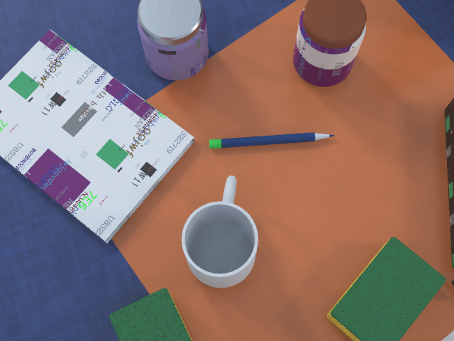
Input: Need depth of the mug at x=220, y=241 from the camera.
Output: 0.720 meters
Input: Could you tell me how far apart the spot at pixel x=24, y=69 and the jar at x=328, y=40 really are?
Output: 0.349 meters
Input: Give me the direct distance from the mug at x=220, y=241 to the book at x=84, y=135.
Output: 0.193 meters
